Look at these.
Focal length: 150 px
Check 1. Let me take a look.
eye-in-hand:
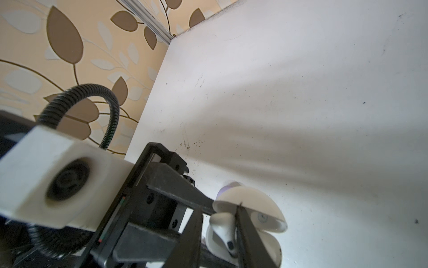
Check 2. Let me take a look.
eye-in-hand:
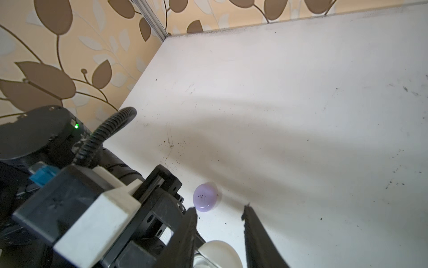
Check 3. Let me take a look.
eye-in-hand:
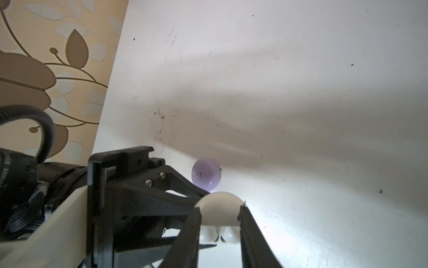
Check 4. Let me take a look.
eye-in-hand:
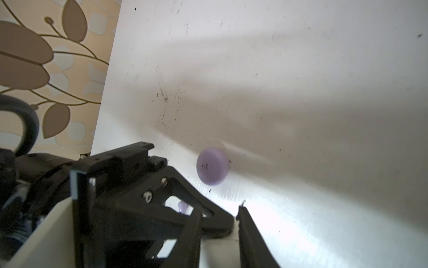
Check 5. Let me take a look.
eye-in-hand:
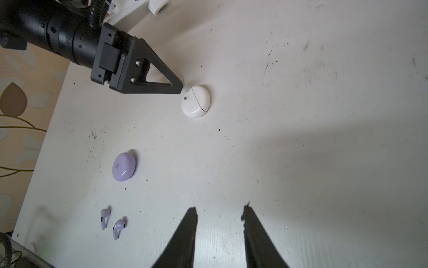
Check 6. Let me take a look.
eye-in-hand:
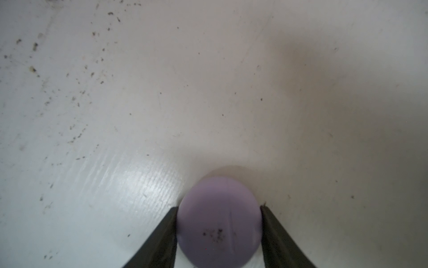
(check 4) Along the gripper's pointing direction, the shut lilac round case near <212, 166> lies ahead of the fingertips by 9.4 cm.
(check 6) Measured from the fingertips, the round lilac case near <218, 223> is 1.8 cm away.
